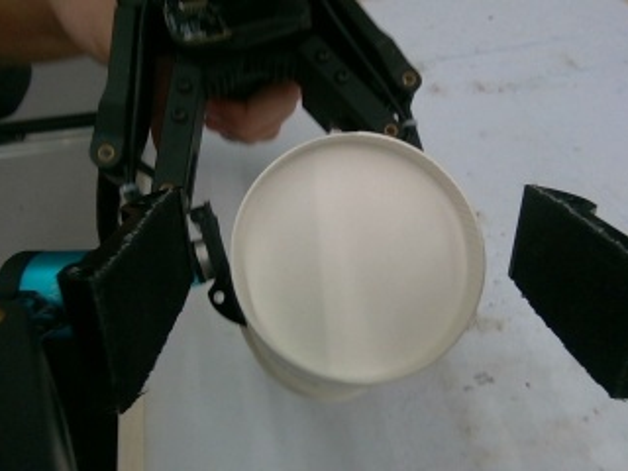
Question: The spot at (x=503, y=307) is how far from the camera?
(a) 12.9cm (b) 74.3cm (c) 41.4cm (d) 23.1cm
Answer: (d)

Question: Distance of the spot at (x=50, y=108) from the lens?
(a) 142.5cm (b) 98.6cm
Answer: (a)

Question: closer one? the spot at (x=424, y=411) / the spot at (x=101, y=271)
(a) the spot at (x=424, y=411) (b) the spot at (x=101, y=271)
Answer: (b)

